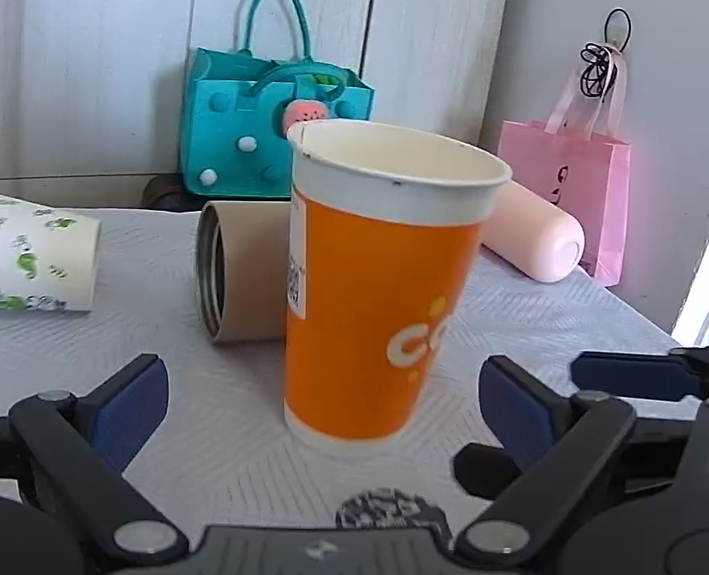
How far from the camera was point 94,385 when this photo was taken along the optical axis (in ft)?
0.881

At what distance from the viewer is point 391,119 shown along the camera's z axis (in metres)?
1.220

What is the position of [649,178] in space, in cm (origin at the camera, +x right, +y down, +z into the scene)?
(51.6, -17.7, 94.1)

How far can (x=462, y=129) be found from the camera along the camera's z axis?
52.48 inches

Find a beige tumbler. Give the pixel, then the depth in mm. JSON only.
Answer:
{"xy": [238, 281], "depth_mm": 288}

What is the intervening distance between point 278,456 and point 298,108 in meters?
0.704

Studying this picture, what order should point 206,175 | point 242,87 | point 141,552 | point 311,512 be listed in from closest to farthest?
point 141,552 → point 311,512 → point 242,87 → point 206,175

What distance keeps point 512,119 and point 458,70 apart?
6.56 inches

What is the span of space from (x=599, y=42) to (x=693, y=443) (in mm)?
1142

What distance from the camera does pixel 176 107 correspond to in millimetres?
995

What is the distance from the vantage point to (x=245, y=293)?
29.2 cm

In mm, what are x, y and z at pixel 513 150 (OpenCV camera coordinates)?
(318, -267, 1140)

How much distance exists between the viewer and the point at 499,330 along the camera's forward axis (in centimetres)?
39.4

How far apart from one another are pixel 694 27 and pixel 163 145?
3.129 ft

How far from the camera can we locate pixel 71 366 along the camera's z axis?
27.5 cm

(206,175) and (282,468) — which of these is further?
(206,175)

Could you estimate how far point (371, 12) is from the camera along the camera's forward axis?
107.9 cm

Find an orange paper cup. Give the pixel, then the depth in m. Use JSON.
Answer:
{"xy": [375, 290], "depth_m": 0.218}

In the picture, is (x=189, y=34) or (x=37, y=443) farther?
(x=189, y=34)
